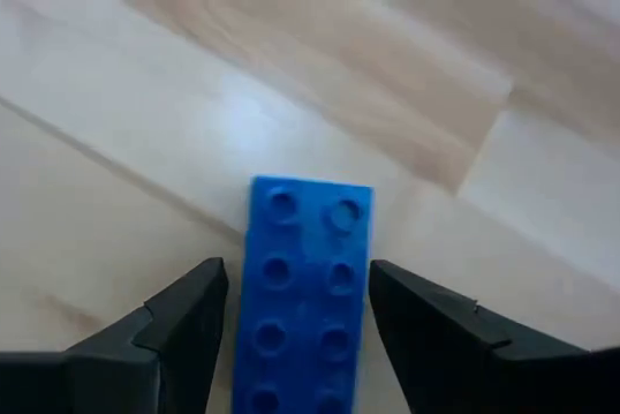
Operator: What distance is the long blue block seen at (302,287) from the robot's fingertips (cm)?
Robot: Distance is 1.1 cm.
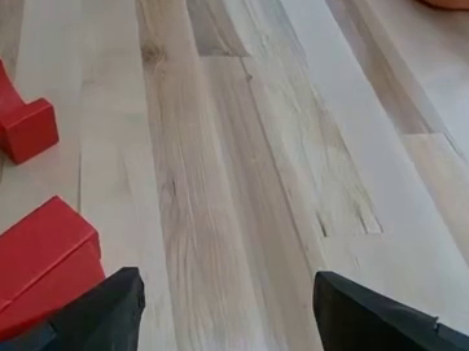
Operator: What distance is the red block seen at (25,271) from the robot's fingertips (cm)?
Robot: Distance is 10.7 cm.
